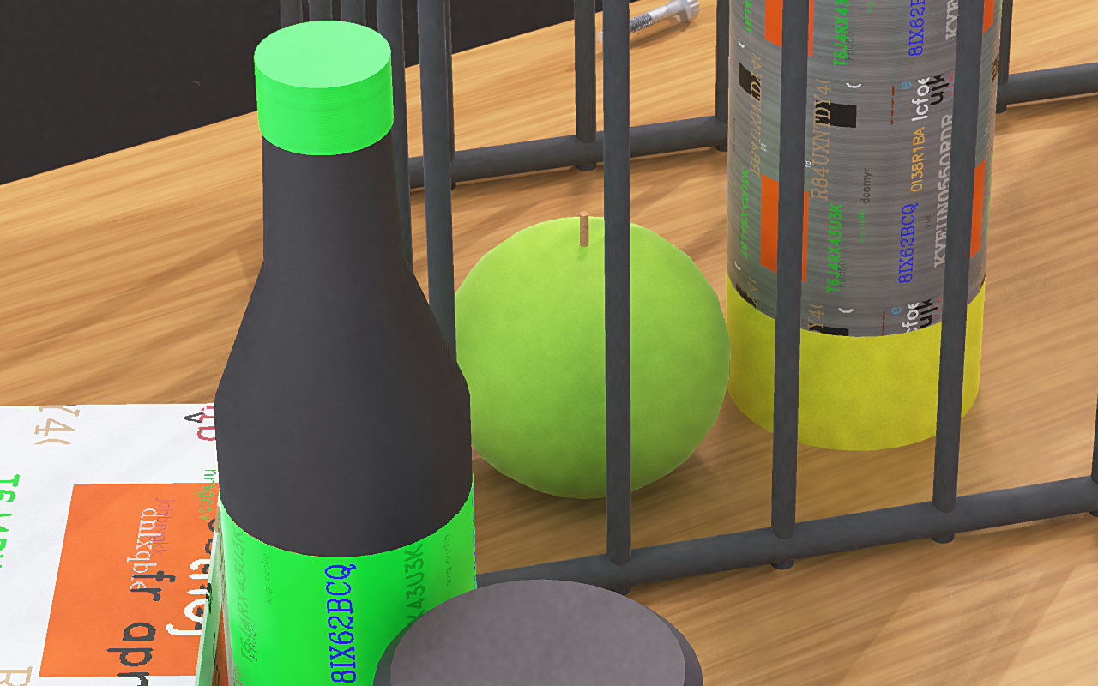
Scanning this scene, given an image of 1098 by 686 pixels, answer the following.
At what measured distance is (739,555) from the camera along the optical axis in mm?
1046

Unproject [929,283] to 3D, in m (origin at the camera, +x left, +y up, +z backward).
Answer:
(-0.108, 0.017, -1.074)

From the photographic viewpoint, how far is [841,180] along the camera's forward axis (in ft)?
3.445

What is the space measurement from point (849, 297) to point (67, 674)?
277 mm

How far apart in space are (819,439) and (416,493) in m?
0.257

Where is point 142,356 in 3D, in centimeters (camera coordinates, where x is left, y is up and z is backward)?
(12.3, -0.4, -114.7)

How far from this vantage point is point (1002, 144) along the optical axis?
1243 mm

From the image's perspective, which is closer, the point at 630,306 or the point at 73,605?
the point at 73,605

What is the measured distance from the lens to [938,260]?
1.071 meters

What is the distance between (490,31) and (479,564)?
0.517m

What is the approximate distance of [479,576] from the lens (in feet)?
3.393

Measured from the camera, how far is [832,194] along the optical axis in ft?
3.456

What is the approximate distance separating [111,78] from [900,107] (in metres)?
0.498

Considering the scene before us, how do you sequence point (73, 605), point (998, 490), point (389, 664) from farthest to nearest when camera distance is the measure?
1. point (998, 490)
2. point (73, 605)
3. point (389, 664)

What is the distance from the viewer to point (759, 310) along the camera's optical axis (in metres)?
1.090

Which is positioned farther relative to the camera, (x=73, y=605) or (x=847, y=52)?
(x=847, y=52)

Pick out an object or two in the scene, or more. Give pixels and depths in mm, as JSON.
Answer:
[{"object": "bolt", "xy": [662, 14], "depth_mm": 1305}]

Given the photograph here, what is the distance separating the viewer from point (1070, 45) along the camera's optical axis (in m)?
1.297
